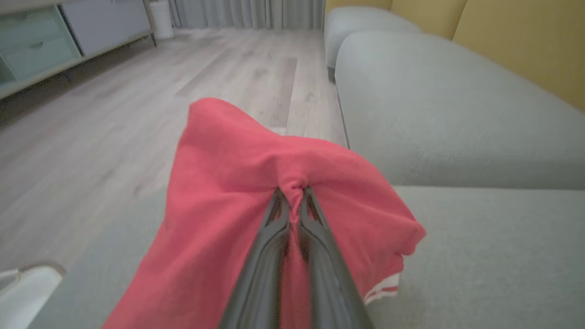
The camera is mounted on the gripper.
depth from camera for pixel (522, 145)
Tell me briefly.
About 16.2 inches.
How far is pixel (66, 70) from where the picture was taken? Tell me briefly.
63.9 inches, roughly.
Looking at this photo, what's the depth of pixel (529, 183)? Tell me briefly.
16.1 inches or so.
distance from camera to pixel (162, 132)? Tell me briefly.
Approximately 42.4 inches.
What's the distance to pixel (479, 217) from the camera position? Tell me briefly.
Its depth is about 9.9 inches.
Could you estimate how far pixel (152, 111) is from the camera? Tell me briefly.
I'd say 48.2 inches.
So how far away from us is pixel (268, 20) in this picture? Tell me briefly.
Looks like 115.6 inches.
